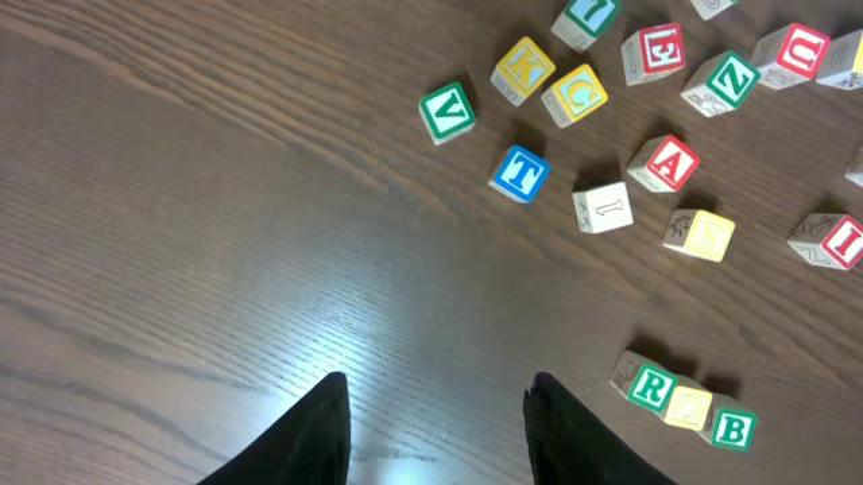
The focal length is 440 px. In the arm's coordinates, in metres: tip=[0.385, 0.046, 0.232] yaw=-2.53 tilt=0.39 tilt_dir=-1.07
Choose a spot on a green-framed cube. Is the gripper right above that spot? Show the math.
Green-framed cube: at (448, 115)
Going straight down, the gripper lands at: (418, 266)
Error right in the image ≈ 0.019 m
Error up in the image ≈ 0.107 m
Image right, in the arm's axes = (cos(yaw), sin(yaw)) = (cos(-2.53), sin(-2.53)) = (-0.819, -0.574)
Image up, in the arm's axes = (-sin(yaw), cos(yaw)) = (0.574, -0.819)
Move = error right * image right + error up * image up = 0.019 * (-0.819, -0.574) + 0.107 * (0.574, -0.819) = (0.046, -0.099) m
Goal = tip + move = (0.385, 0.046) + (0.046, -0.099) = (0.431, -0.053) m
Distance to move = sqrt(0.046^2 + (-0.099)^2) = 0.109 m
Lined up (within 0.02 m)? 0.109 >= 0.02, so no
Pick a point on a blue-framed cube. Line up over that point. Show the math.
Blue-framed cube: at (519, 175)
Going straight down, the gripper lands at: (418, 266)
Error right in the image ≈ 0.068 m
Error up in the image ≈ 0.067 m
Image right, in the arm's axes = (cos(yaw), sin(yaw)) = (cos(-2.53), sin(-2.53)) = (-0.819, -0.574)
Image up, in the arm's axes = (-sin(yaw), cos(yaw)) = (0.574, -0.819)
Move = error right * image right + error up * image up = 0.068 * (-0.819, -0.574) + 0.067 * (0.574, -0.819) = (-0.017, -0.094) m
Goal = tip + move = (0.385, 0.046) + (-0.017, -0.094) = (0.368, -0.048) m
Distance to move = sqrt((-0.017)^2 + (-0.094)^2) = 0.096 m
Already lined up (within 0.02 m)? 0.096 >= 0.02, so no
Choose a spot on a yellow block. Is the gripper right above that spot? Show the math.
Yellow block: at (526, 66)
Going straight down, the gripper lands at: (418, 266)
Error right in the image ≈ 0.070 m
Error up in the image ≈ 0.140 m
Image right, in the arm's axes = (cos(yaw), sin(yaw)) = (cos(-2.53), sin(-2.53)) = (-0.819, -0.574)
Image up, in the arm's axes = (-sin(yaw), cos(yaw)) = (0.574, -0.819)
Move = error right * image right + error up * image up = 0.070 * (-0.819, -0.574) + 0.140 * (0.574, -0.819) = (0.023, -0.155) m
Goal = tip + move = (0.385, 0.046) + (0.023, -0.155) = (0.408, -0.109) m
Distance to move = sqrt(0.023^2 + (-0.155)^2) = 0.157 m
Lined up (within 0.02 m)? 0.157 >= 0.02, so no
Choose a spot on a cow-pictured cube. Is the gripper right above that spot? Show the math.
Cow-pictured cube: at (664, 166)
Going straight down, the gripper lands at: (418, 266)
Error right in the image ≈ 0.168 m
Error up in the image ≈ 0.075 m
Image right, in the arm's axes = (cos(yaw), sin(yaw)) = (cos(-2.53), sin(-2.53)) = (-0.819, -0.574)
Image up, in the arm's axes = (-sin(yaw), cos(yaw)) = (0.574, -0.819)
Move = error right * image right + error up * image up = 0.168 * (-0.819, -0.574) + 0.075 * (0.574, -0.819) = (-0.095, -0.158) m
Goal = tip + move = (0.385, 0.046) + (-0.095, -0.158) = (0.290, -0.112) m
Distance to move = sqrt((-0.095)^2 + (-0.158)^2) = 0.184 m
Lined up (within 0.02 m)? 0.184 >= 0.02, so no
